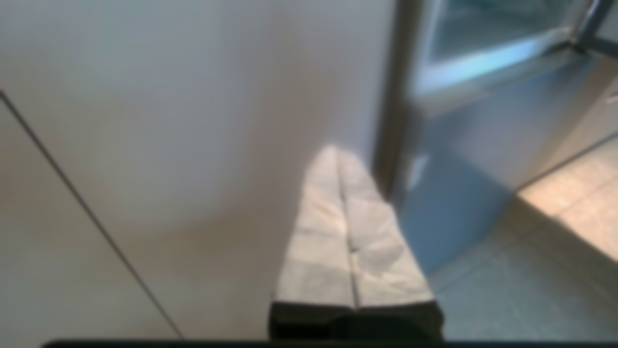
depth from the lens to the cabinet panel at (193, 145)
About 436mm.

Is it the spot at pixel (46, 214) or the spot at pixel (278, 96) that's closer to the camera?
The spot at pixel (46, 214).

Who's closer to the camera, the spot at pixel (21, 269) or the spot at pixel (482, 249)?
The spot at pixel (21, 269).

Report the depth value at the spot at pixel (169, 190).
About 452mm.

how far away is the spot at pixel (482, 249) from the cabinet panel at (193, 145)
About 1285mm.

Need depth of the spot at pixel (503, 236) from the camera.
About 1343mm.

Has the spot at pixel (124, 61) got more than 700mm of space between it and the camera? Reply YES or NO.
NO.

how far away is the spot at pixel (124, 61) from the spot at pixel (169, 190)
About 186mm.

